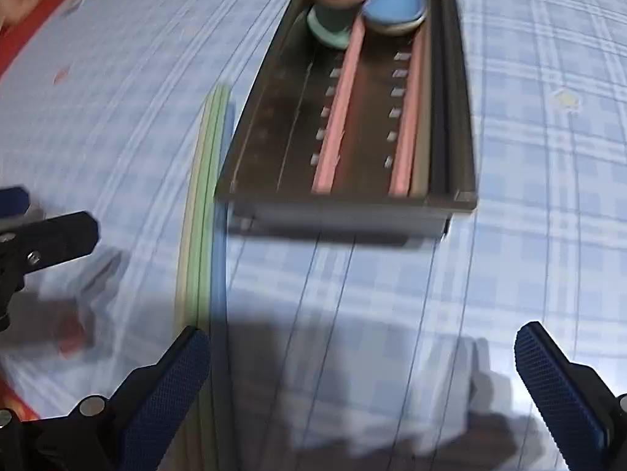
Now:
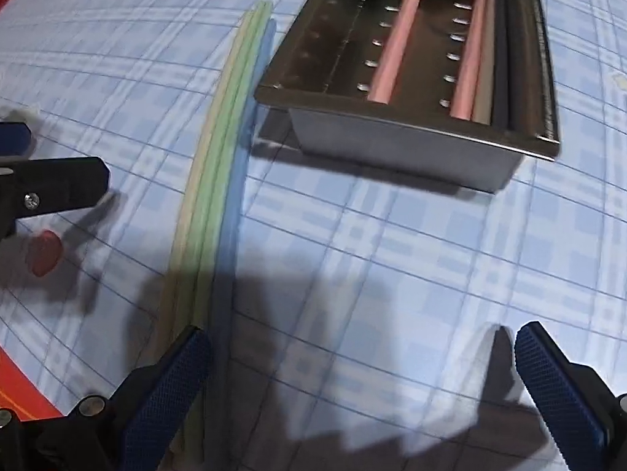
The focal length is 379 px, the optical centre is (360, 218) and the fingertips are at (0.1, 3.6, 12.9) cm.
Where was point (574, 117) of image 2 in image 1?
[516, 149]
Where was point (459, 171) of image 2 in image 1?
[404, 227]
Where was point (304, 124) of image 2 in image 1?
[263, 209]
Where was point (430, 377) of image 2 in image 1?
[397, 408]
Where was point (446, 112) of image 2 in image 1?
[389, 174]
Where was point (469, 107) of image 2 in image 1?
[408, 167]
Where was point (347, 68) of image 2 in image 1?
[301, 138]
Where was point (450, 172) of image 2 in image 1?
[397, 228]
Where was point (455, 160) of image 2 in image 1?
[399, 220]
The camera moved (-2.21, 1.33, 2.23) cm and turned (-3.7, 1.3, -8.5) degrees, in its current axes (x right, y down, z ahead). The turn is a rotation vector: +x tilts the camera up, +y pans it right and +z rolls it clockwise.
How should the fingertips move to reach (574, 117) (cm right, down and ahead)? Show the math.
Same point in image 1: (516, 149)
Lens distortion: too large to triangulate
Depth ~ 15.4 cm
Right of the camera ~ 10.1 cm
Down from the camera ~ -4.8 cm
From the fingertips = (right, down, depth) - fingertips = (10.1, -4.8, 15.4) - (0.1, 3.6, 12.9) = (10.0, -8.4, 2.5) cm
Between the fingers? no
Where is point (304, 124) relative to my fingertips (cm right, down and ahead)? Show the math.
Same point in image 1: (263, 209)
Lens distortion: small
With the camera's turn undone = (263, 209) rotated by (3.7, -1.3, 8.5) degrees = (258, 169)
Shift in x = 258 - 304 = -46 px
Pixels from centre = 258 - 360 = -102 px
Depth = (focal length * move right - pixels from centre * move ahead) / shift = (379 * (-2.21) - (-102) * 2.23) / (-46) = (-837.59 - (-227.46)) / (-46) = -610.13 / (-46) = 13.3 cm
Right of the camera ~ -2.1 cm
Down from the camera ~ -3.4 cm
From the fingertips = (right, down, depth) - fingertips = (-2.1, -3.4, 13.3) - (0.1, 3.6, 12.9) = (-2.2, -7.0, 0.4) cm
Between the fingers? no
